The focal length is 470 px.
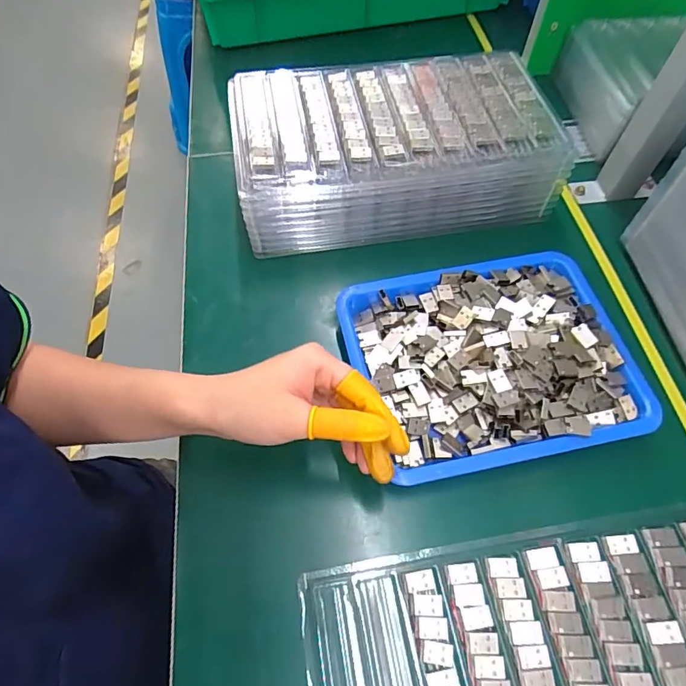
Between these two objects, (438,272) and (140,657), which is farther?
(438,272)

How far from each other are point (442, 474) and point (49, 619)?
23.8 cm

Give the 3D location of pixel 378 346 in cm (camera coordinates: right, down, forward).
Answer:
(2.9, 0.3, 38.1)

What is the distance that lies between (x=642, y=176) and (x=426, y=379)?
0.318 m

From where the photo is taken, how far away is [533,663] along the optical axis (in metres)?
0.284

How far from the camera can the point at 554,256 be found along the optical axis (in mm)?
419

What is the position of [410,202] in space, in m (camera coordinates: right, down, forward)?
(0.061, -0.127, 0.427)

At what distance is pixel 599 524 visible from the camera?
0.328 metres

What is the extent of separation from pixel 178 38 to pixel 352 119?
1306mm

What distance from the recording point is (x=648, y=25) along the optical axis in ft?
1.743

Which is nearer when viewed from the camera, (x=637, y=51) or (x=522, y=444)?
(x=522, y=444)

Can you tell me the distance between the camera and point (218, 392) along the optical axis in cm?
28.8

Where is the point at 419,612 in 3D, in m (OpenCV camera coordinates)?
(0.049, 0.172, 0.297)

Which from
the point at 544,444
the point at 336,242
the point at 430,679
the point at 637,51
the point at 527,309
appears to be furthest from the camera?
the point at 637,51

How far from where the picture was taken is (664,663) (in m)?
0.285

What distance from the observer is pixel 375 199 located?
41.6 cm

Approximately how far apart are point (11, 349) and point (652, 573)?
455 mm

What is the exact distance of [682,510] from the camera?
1.092 feet

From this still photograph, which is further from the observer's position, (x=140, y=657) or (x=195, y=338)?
(x=195, y=338)

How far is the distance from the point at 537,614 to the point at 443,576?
61 millimetres

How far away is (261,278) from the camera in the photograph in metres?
0.449

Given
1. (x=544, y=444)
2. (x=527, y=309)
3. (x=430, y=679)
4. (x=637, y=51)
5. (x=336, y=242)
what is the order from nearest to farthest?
(x=430, y=679)
(x=544, y=444)
(x=527, y=309)
(x=336, y=242)
(x=637, y=51)

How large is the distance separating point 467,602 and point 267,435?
16.9cm
